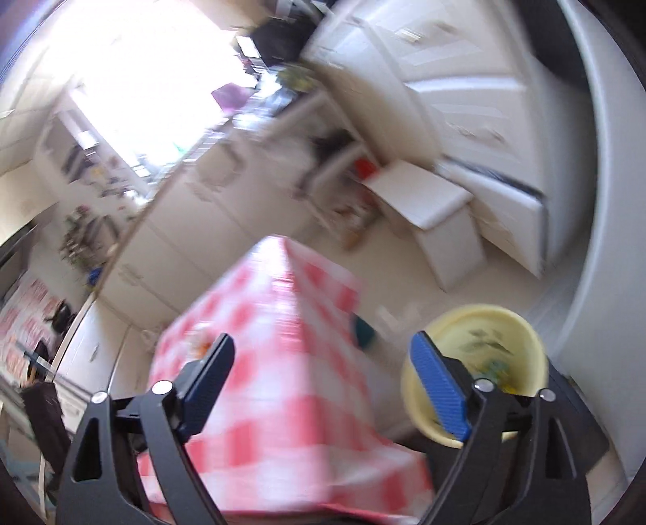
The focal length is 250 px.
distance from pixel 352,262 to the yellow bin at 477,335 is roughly 681 millimetres
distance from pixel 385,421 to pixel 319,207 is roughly 890 millimetres
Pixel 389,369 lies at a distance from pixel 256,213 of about 970 millimetres.
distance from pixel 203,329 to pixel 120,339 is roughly 1419 millimetres
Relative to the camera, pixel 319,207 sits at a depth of 1097 millimetres.
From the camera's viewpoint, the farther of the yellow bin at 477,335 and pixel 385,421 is pixel 385,421.
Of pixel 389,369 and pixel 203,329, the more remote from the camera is pixel 389,369.
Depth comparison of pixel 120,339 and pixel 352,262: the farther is pixel 120,339.
